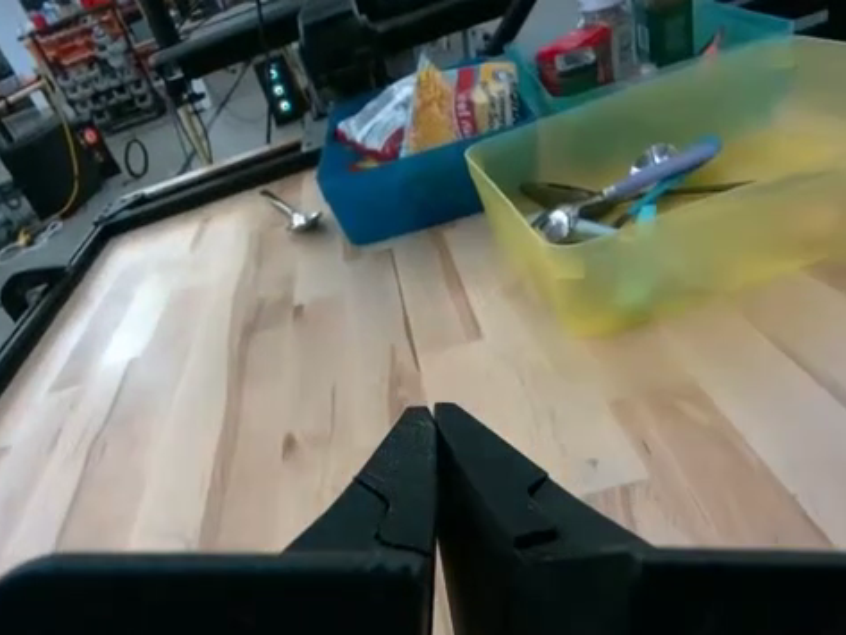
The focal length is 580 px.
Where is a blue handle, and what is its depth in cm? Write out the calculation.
Pixel: (702, 152)
Endpoints: (607, 200), (719, 144)
Size in the image = √((719 − 607)² + (200 − 144)²) = 125 px
Physical size ≈ 9.3 cm
Depth = focal length × physical size ÷ size in the image = 580 × 9.3 ÷ 125 = 43.2 cm
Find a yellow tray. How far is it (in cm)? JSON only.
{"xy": [821, 108], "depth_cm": 42.2}
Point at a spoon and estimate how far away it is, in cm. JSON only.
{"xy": [301, 220], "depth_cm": 57.4}
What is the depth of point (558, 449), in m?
0.275
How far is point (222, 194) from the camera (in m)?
0.745
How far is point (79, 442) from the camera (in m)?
0.403
